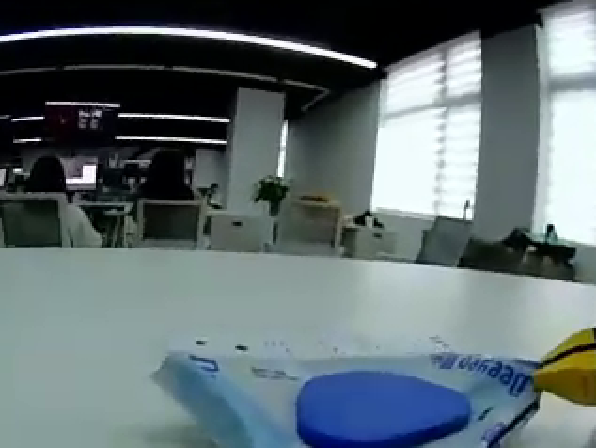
How far back from the lens is pixel 548,132 in feet?
=> 8.0 feet
Give an estimate of the distance between pixel 209,132 and pixel 536,87. Measure in feet.
=> 14.6 feet
please estimate depth for pixel 489,34
Measure in feet.
=> 9.8 feet
I need to know which of pixel 578,121 and pixel 536,87 is farther from the camera.
=> pixel 536,87
Between pixel 548,132 and pixel 489,34, what's the distance in feet?
=> 3.8 feet
